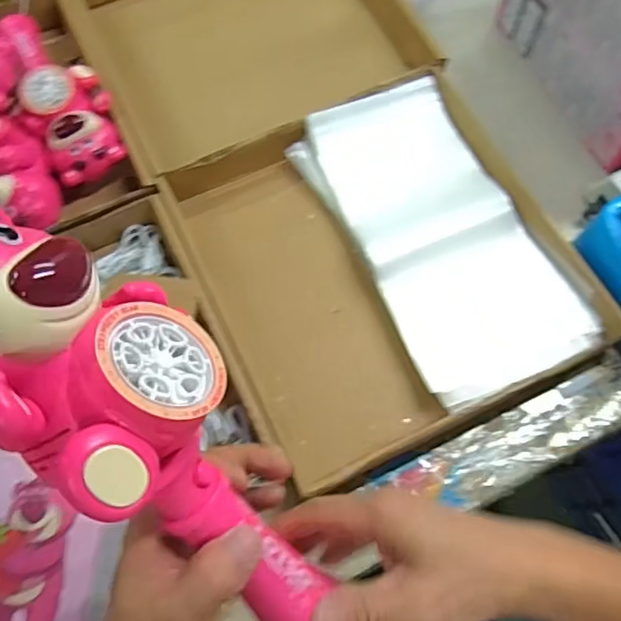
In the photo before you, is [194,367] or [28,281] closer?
[28,281]

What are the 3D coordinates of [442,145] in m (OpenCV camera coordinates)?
(0.150, -0.189, 0.675)

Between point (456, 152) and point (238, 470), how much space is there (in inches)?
19.77

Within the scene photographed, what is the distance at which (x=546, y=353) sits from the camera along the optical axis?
0.599 meters

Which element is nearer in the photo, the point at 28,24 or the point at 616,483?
the point at 28,24

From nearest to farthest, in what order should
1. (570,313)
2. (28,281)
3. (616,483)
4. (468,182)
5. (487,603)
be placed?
(28,281) → (487,603) → (570,313) → (468,182) → (616,483)

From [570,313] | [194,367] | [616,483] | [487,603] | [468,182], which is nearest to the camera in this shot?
[194,367]

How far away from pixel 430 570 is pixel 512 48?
71.8 centimetres

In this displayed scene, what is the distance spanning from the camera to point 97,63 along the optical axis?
71.6cm

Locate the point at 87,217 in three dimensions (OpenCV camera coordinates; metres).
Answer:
(-0.246, -0.102, 0.650)

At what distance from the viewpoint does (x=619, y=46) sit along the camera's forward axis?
2.064ft

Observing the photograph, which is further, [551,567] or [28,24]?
[28,24]

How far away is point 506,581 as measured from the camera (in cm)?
27.7

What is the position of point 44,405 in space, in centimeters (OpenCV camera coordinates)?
(-10.1, 3.6, 22.2)

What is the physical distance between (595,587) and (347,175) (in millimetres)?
512

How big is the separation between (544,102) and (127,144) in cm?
52.0

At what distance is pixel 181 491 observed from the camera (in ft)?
0.859

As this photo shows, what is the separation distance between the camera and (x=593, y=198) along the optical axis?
682 mm

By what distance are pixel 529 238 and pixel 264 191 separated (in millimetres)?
308

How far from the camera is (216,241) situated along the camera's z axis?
2.275 feet

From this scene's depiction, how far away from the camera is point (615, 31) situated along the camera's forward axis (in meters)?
0.626

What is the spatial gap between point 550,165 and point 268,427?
0.477 metres

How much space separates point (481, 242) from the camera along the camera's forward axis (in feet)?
2.177
